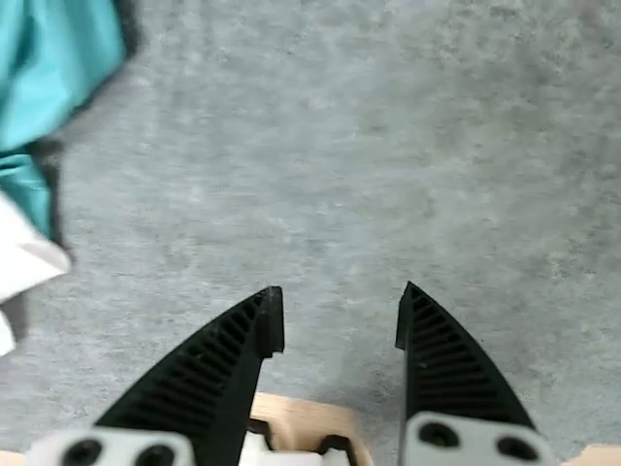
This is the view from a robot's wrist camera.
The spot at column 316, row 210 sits 22.9 cm from the camera.
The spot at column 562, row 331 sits 25.1 cm from the camera.
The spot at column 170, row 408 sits 8.5 cm from the camera.
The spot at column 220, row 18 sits 19.6 cm from the camera.
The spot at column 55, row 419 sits 28.8 cm from the camera.
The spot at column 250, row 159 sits 22.0 cm from the camera.
